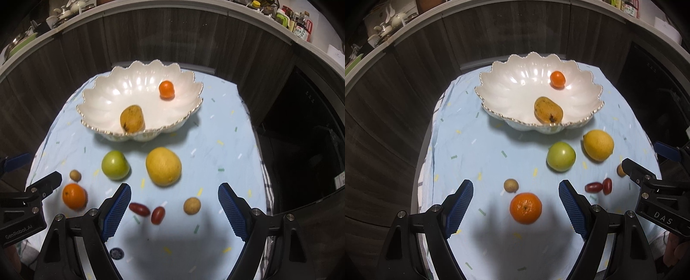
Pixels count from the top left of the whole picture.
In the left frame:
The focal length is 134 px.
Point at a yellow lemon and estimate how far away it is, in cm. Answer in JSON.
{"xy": [163, 166], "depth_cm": 18.3}
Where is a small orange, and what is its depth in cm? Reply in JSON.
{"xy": [166, 89], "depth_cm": 29.9}
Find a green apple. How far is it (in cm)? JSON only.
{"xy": [115, 165], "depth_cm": 18.9}
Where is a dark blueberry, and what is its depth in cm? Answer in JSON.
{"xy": [116, 253], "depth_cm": 13.9}
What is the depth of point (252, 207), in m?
0.192
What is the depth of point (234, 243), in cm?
16.0
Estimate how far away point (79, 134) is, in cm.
26.0
